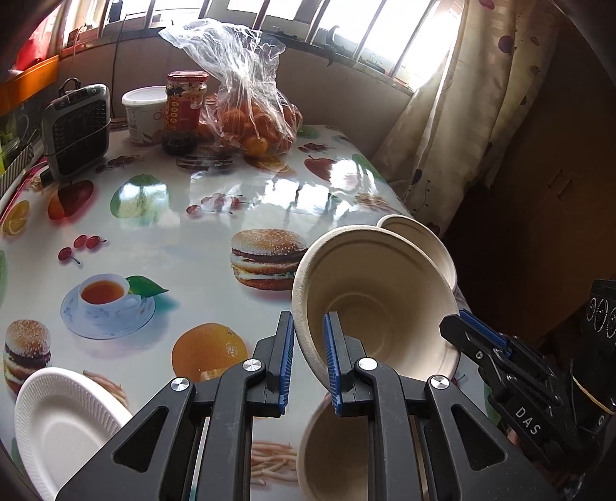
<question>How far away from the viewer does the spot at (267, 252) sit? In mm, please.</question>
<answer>~257 millimeters</answer>
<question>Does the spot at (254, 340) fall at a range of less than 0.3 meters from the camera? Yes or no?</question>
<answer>yes</answer>
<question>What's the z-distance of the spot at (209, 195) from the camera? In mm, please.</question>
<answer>~281 millimeters</answer>
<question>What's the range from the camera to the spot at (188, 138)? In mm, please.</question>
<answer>~307 millimeters</answer>
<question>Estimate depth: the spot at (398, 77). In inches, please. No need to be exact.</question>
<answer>~22 inches</answer>
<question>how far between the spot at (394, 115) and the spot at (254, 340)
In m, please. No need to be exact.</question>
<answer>~0.76 meters</answer>
